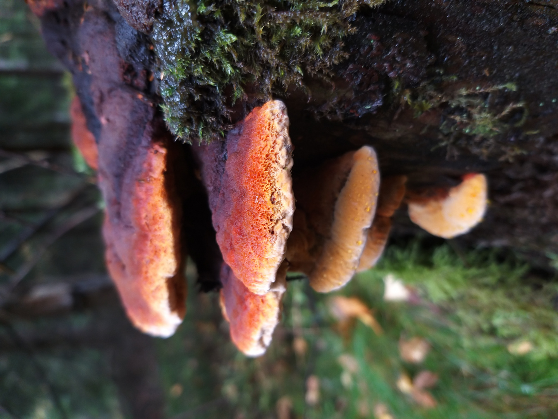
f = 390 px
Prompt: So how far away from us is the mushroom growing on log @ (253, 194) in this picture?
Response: roughly 9.5 centimetres

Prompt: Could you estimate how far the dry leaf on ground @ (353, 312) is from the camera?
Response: roughly 35.3 centimetres

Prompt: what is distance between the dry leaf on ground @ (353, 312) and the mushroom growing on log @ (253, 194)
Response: roughly 28.5 centimetres

